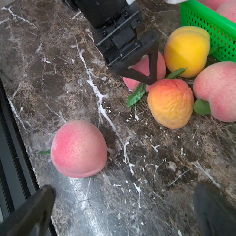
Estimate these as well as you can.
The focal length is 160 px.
| the lone pink peach at 79,148 width | 0.075 m |
| the lone pink peach at 79,148 depth estimate | 0.200 m |
